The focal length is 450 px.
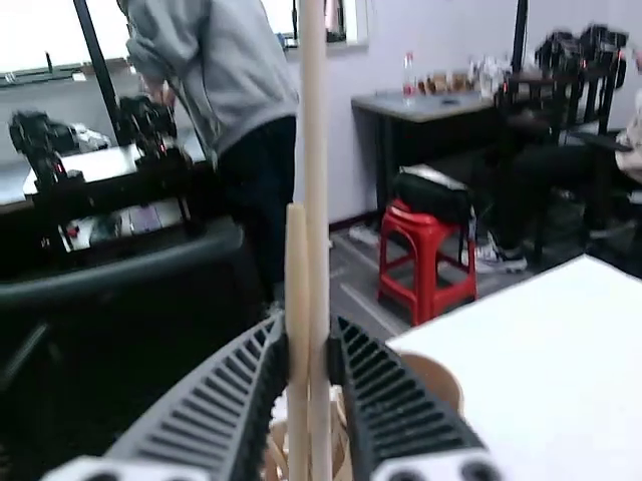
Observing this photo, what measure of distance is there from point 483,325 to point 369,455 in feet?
2.03

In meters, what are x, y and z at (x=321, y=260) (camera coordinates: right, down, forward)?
(0.000, 0.005, 0.123)

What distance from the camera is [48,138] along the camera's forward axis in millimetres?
1125

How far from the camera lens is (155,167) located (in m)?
1.26

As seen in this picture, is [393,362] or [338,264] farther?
[338,264]

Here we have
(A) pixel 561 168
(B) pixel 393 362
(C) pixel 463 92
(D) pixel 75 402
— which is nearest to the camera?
(B) pixel 393 362

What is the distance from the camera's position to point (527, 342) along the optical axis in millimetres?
611

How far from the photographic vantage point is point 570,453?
1.488 feet

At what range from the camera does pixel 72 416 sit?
65.7 centimetres

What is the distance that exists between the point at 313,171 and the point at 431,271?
1779mm

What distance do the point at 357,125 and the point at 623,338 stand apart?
8.126 ft

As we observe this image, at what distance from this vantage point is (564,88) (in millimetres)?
2050

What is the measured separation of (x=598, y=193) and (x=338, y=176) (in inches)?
58.63

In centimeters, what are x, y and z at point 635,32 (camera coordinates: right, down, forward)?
(194.5, -130.0, 278.4)

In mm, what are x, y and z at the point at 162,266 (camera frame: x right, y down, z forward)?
(-211, 32, 602)

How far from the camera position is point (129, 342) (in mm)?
637

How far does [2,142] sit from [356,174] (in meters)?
1.95

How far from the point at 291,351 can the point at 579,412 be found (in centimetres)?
49.6

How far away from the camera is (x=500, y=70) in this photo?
7.707 ft

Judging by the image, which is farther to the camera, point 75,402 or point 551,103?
point 551,103

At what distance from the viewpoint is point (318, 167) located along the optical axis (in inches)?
4.78

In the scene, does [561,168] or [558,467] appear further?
[561,168]

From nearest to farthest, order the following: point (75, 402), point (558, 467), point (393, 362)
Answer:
point (393, 362) → point (558, 467) → point (75, 402)
